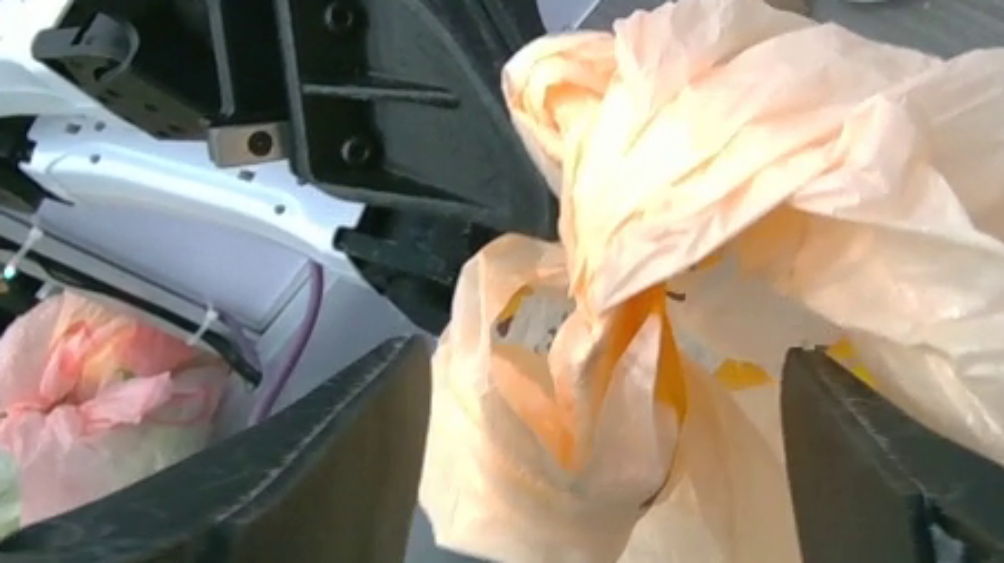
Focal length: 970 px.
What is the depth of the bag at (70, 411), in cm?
73.5
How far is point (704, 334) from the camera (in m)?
0.152
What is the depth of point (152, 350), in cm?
78.1
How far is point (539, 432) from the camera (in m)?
0.145
